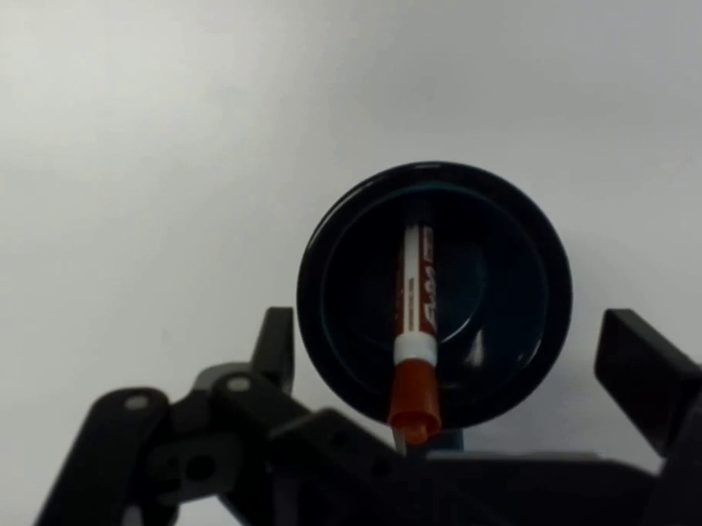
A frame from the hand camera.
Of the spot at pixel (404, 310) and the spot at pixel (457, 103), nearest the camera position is the spot at pixel (404, 310).
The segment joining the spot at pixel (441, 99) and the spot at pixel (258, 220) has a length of 114 mm.
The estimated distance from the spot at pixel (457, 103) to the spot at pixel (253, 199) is 117 mm.
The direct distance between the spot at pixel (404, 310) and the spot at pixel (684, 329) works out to 180 mm.
